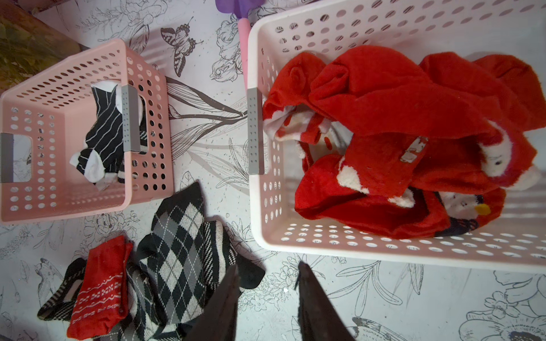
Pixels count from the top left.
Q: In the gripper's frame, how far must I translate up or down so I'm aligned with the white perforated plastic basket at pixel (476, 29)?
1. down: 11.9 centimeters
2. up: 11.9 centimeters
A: 2.
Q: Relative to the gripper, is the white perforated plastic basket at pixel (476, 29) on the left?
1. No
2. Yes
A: 1.
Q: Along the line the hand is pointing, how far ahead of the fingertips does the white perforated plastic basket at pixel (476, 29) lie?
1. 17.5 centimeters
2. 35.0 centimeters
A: 1.
